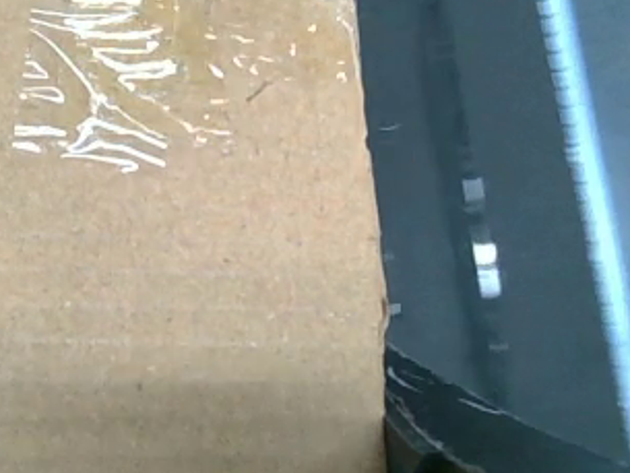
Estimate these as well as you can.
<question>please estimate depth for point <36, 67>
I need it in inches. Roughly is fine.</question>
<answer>From the viewpoint of this photo, point <36, 67> is 4 in away.</answer>
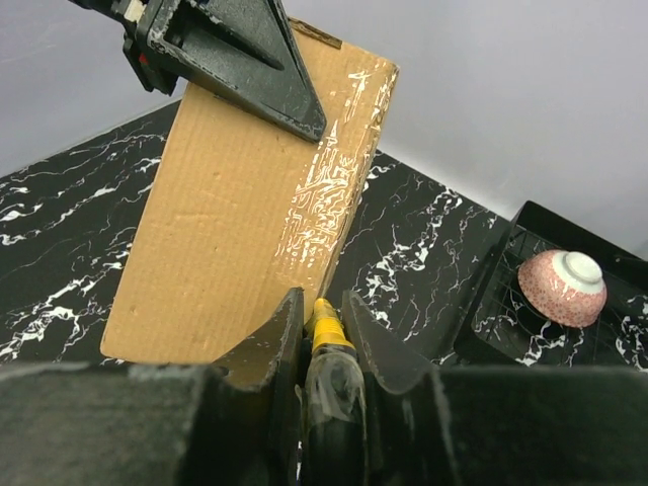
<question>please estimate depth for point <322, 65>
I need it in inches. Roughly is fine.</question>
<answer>From the viewpoint of this photo, point <322, 65> is 8 in away.</answer>
